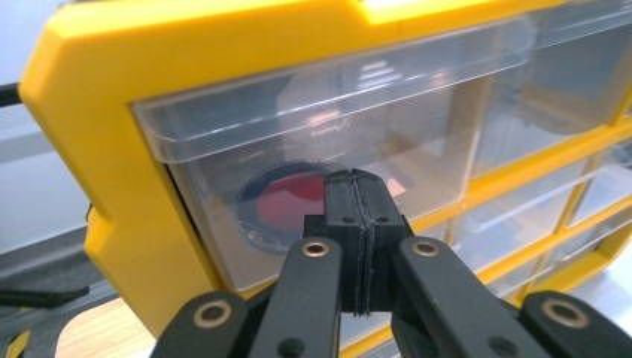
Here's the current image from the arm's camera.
> How far does the point at <422, 42> lie from the point of view of this shot? Answer in centimetres. Return JSON.
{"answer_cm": 9.3}
> What distance separates the point at <160, 291> from the camera? Answer in centimetres. Return JSON.
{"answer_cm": 9.7}
> Need depth of the point at <72, 60> from the camera. Answer in centimetres. Return JSON.
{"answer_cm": 6.0}
> Going by depth from the camera, is the point at <111, 199> the nearer one relative to the point at <602, 199>? Return JSON.
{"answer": true}
> nearer the camera? the point at <119, 269> or the point at <51, 178>
Return JSON.
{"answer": "point at <119, 269>"}
